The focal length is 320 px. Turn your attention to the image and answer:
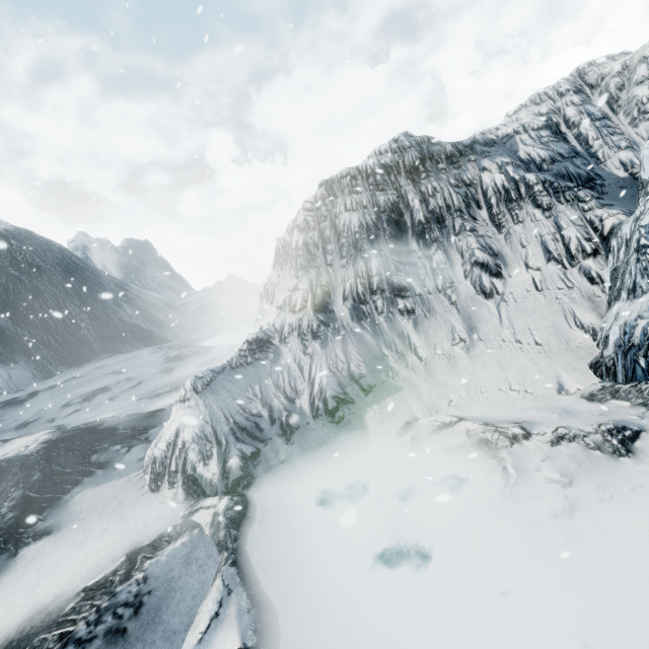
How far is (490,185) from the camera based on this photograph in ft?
24.5

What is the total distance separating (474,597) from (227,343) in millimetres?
17004

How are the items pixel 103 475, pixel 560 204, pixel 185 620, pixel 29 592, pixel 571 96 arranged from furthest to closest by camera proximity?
pixel 571 96 > pixel 560 204 > pixel 103 475 > pixel 29 592 > pixel 185 620

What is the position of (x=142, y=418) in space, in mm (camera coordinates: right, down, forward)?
(-3988, 2055, 7109)

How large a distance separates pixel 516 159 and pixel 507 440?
747 centimetres

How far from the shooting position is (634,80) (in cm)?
795

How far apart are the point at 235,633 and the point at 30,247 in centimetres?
2928

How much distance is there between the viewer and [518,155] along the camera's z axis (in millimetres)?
8141

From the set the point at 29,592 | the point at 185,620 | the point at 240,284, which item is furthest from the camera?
the point at 240,284

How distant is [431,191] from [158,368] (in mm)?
12203

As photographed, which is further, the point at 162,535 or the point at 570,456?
the point at 162,535

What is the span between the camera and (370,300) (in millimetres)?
6770

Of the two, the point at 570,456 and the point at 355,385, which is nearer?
the point at 570,456

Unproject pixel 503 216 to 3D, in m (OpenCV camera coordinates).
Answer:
(3.84, -2.32, 6.96)

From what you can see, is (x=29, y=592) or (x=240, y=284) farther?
(x=240, y=284)

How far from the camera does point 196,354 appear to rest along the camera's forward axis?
577 inches

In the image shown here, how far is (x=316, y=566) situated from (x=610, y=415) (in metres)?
3.48

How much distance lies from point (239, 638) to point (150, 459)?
11.4 ft

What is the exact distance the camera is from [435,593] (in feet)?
8.65

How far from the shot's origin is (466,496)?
3379 millimetres

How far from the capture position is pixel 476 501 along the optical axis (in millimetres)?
3270

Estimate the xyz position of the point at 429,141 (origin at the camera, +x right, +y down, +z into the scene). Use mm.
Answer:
(2721, -4746, 8414)

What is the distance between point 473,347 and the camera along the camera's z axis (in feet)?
18.5
